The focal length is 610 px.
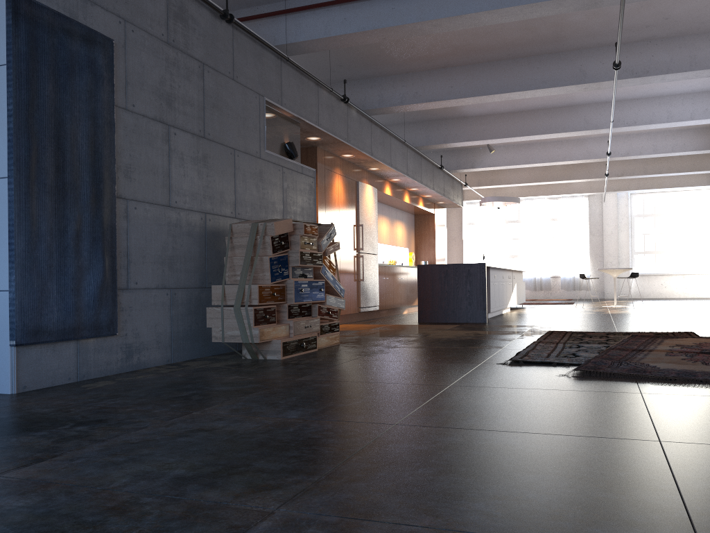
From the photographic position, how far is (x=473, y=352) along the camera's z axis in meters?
5.62

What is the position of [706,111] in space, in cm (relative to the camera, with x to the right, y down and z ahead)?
(575, -298, 1087)

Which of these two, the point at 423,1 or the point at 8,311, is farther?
the point at 423,1

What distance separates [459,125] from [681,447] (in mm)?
10695

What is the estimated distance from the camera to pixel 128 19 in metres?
4.80

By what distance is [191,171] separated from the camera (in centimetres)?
551

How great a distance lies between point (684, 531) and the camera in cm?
156

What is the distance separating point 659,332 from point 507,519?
6463 millimetres

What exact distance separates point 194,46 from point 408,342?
363cm

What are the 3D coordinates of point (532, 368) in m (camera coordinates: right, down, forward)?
(1.12, 0.65, 4.52)

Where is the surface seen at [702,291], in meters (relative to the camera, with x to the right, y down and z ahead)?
(11.13, 0.41, 21.24)

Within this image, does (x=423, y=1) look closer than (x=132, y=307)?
No

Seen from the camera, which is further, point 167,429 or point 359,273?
point 359,273

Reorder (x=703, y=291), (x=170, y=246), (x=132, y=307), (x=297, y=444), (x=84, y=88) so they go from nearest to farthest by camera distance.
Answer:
(x=297, y=444)
(x=84, y=88)
(x=132, y=307)
(x=170, y=246)
(x=703, y=291)

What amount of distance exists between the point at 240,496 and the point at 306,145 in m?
7.71

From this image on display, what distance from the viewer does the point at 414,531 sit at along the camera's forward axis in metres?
1.59

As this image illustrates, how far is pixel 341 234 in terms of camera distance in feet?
32.8

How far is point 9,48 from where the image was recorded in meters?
3.81

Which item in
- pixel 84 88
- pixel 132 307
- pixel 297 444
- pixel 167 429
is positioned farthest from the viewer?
pixel 132 307

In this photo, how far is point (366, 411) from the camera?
10.2 feet

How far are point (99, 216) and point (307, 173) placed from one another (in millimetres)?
3607

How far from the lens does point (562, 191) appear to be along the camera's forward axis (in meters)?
20.0

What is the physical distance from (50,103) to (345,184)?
635cm
